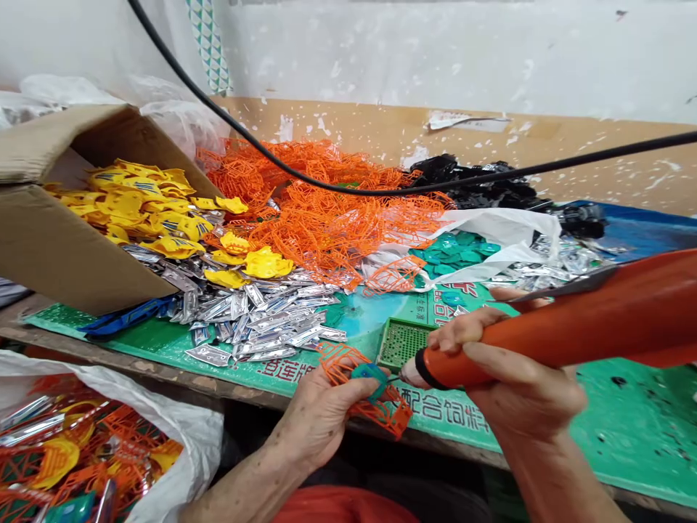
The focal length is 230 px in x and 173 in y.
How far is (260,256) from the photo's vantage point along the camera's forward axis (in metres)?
0.405

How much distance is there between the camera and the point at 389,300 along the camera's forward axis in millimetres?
422

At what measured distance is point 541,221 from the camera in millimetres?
461

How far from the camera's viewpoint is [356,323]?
37.4cm

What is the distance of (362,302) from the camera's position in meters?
0.410

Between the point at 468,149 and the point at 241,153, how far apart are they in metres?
0.677

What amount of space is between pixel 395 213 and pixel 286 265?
302mm

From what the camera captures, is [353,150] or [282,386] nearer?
[282,386]

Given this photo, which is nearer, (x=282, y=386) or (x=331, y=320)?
(x=282, y=386)

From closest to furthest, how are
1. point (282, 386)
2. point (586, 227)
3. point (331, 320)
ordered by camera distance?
point (282, 386) → point (331, 320) → point (586, 227)

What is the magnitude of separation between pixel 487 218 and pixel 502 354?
48.6 centimetres

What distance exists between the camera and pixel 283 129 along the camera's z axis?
31.03 inches

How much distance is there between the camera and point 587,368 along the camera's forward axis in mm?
343

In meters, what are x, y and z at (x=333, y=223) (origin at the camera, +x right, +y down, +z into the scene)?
(-0.034, -0.111, 0.505)

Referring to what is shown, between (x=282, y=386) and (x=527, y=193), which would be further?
(x=527, y=193)

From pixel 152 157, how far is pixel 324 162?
1.357ft

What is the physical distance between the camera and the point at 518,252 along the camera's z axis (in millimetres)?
473

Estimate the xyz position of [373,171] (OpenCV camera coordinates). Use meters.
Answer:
(0.073, -0.363, 0.716)

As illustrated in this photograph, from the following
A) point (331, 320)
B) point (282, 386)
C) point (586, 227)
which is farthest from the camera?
point (586, 227)

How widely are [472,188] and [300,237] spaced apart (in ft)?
1.810

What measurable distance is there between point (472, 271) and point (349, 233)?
264mm

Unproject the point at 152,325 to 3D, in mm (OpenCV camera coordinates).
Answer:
(-301, 130, 336)

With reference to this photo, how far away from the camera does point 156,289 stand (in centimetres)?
33.0
